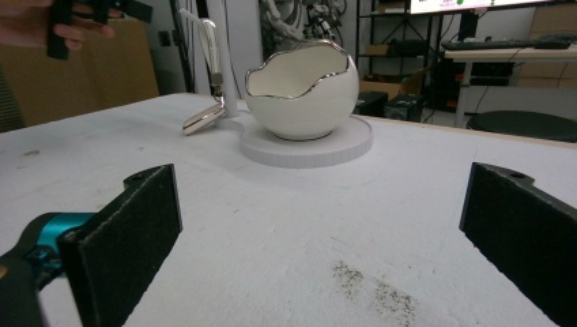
**Question:** Ignore everything else; how wide is the white bowl at column 300, row 111? Round it. Write numbers in words.
**Answer:** twelve centimetres

**Question:** What's the depth to the white bowl at column 300, row 111? Round it. Write numbers in words.
**Answer:** thirty centimetres

